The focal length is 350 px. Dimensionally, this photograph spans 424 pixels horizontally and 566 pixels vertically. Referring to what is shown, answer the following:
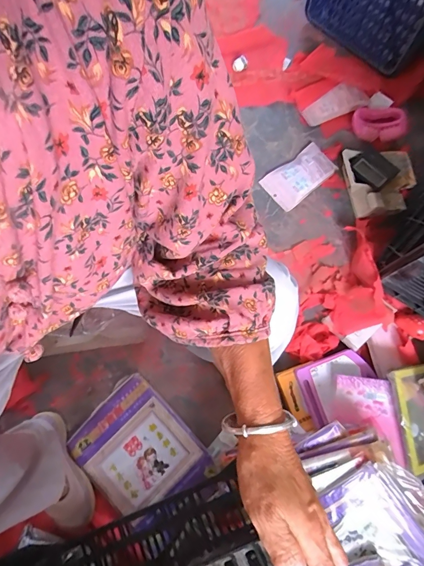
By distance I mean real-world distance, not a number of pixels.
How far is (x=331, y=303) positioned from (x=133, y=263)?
60.1 centimetres

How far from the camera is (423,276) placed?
2.321 feet

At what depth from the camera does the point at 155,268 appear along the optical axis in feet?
1.027

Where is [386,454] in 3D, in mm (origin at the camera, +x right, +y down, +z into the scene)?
(297, 292, 602)

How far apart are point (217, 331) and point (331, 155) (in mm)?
768

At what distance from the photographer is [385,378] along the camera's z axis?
72.1 centimetres

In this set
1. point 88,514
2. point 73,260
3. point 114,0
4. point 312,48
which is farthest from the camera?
point 312,48

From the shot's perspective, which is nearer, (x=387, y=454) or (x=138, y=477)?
(x=387, y=454)

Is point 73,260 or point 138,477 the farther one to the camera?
point 138,477

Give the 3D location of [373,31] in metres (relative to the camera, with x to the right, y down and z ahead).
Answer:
(0.413, -0.645, 0.905)

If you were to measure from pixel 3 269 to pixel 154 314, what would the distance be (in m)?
0.150

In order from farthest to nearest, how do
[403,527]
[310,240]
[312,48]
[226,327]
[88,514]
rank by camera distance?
[312,48] → [310,240] → [88,514] → [403,527] → [226,327]

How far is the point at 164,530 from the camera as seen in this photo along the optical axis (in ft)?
2.027

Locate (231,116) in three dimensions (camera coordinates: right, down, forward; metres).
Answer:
(0.014, -0.121, 0.257)

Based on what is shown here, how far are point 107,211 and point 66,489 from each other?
0.650 meters

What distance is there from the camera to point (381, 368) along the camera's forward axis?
0.769 m

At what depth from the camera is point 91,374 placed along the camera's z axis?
0.783m

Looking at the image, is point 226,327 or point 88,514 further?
point 88,514

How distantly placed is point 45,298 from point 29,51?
0.509 ft

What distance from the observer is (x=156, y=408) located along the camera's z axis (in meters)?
0.755

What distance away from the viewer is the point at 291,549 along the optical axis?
0.240 meters

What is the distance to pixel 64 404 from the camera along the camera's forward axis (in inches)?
30.17

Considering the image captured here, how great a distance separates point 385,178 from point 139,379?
73.4 cm
